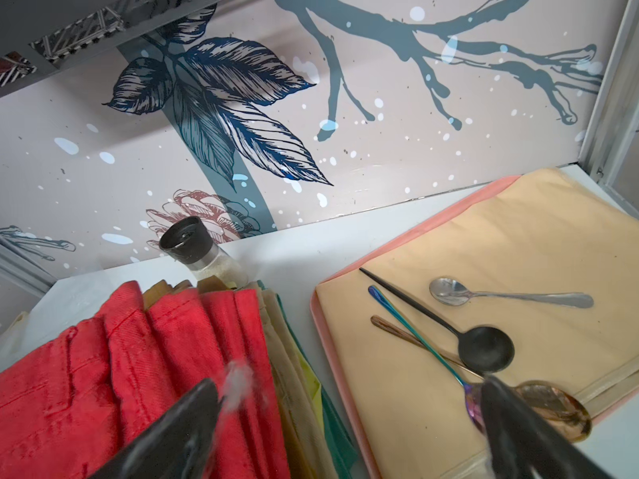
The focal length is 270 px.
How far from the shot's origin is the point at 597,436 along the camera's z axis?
0.658 ft

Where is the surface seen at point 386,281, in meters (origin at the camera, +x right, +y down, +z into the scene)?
(0.095, 0.054, 0.364)

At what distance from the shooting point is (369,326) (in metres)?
0.33

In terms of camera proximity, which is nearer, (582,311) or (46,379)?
(46,379)

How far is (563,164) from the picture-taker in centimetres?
42.6

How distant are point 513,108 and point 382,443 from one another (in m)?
0.47

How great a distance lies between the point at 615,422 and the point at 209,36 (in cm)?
59.9

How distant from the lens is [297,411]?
23.1cm

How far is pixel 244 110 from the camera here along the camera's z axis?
448 millimetres

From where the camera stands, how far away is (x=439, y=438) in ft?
0.78

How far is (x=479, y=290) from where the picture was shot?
310mm

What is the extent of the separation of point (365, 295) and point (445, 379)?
0.437ft

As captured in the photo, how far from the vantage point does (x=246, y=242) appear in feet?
1.82

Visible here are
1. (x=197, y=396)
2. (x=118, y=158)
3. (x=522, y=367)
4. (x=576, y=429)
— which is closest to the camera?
(x=197, y=396)

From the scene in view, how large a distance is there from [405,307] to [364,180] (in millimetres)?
248

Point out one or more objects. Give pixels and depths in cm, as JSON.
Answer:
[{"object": "peach cloth", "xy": [541, 248], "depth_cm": 31.2}, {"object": "black-capped spice jar", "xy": [192, 248], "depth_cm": 38.4}]

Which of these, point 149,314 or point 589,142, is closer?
point 149,314

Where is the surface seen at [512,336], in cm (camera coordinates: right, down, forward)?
(20.3, 9.5, 26.4)
